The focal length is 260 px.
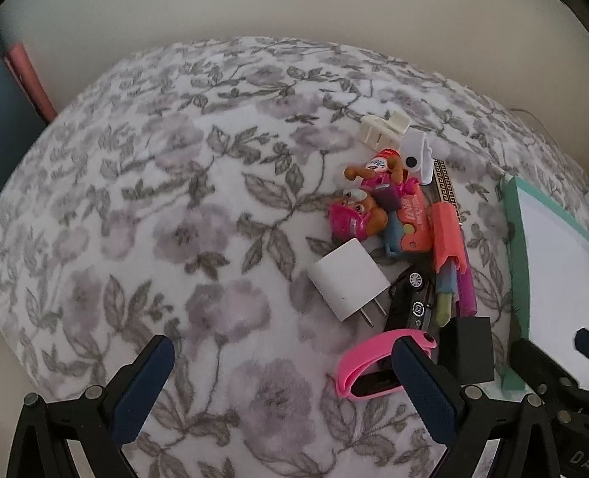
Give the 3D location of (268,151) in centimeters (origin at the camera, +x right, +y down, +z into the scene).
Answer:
(-2.6, -9.1, 25.6)

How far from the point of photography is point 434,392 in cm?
6.7

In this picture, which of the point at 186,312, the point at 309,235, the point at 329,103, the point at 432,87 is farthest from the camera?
the point at 432,87

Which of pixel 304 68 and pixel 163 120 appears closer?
pixel 163 120

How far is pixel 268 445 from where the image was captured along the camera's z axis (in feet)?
0.442

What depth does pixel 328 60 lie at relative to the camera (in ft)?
1.200

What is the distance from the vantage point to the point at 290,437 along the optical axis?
0.454 feet

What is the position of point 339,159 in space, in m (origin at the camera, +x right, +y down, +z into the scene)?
(0.046, -0.081, 0.251)

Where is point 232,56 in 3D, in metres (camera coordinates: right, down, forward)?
(-0.109, -0.346, 0.385)

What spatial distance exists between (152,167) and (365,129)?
9.25 inches

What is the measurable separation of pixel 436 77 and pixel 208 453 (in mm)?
618

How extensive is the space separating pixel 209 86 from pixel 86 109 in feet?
0.994

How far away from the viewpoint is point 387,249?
0.194 meters

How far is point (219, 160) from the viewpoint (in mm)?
251

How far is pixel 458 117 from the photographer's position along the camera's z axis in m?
0.303

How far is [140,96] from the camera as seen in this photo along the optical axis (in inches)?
13.45

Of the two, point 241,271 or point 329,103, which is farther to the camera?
point 329,103

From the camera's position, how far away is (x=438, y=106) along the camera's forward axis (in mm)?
311

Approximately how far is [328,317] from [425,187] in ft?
0.545

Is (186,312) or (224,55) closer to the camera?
(186,312)

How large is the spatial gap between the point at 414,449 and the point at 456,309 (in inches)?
4.56

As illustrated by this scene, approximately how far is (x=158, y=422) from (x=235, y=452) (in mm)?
64

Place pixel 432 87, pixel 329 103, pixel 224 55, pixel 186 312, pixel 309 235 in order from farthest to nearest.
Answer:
pixel 224 55, pixel 432 87, pixel 329 103, pixel 309 235, pixel 186 312
